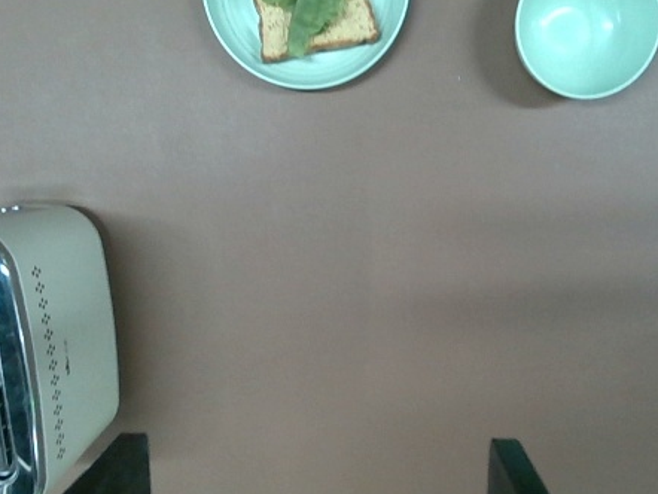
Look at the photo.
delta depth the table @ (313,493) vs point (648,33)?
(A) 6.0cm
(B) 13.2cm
B
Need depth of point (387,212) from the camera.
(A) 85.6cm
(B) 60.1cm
B
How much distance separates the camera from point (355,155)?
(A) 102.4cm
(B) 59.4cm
B
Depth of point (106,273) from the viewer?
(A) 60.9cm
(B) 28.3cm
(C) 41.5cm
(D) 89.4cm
A
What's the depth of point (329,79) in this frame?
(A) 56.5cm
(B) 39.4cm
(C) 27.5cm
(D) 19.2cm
A
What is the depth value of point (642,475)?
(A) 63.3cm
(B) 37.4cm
A
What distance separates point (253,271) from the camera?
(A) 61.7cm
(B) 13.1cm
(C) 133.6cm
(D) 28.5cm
A
